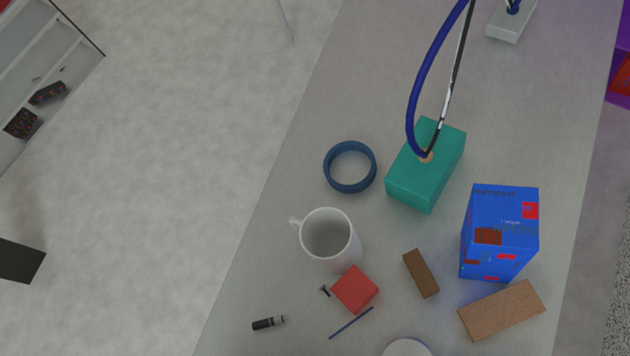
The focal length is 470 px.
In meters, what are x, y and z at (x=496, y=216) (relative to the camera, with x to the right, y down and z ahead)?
(0.207, 0.044, 0.535)

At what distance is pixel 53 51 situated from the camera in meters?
2.201

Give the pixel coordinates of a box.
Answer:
(498,232)

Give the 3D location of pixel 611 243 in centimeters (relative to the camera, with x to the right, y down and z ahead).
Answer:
(97.3, 21.6, 154.3)

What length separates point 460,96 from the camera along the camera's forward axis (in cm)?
83.9

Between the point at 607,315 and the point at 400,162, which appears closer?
the point at 400,162

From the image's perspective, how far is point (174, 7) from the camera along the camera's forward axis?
7.836 ft

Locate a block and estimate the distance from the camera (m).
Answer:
(420, 274), 0.704 m

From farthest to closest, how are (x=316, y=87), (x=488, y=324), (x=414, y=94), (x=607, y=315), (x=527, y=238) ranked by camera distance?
(x=607, y=315) > (x=316, y=87) > (x=488, y=324) > (x=414, y=94) > (x=527, y=238)

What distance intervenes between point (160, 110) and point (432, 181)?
5.636 feet

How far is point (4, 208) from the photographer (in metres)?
2.130

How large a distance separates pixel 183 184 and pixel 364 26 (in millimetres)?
1265

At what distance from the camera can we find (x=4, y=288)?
77.45 inches

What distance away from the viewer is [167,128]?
210.6cm

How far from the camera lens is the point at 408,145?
2.447ft

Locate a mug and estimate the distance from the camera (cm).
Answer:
[329, 239], 78.5 cm

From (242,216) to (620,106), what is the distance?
1.466 meters

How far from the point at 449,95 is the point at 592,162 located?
132.8cm

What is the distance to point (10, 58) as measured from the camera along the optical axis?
200.9 cm

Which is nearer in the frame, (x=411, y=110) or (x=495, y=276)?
(x=411, y=110)
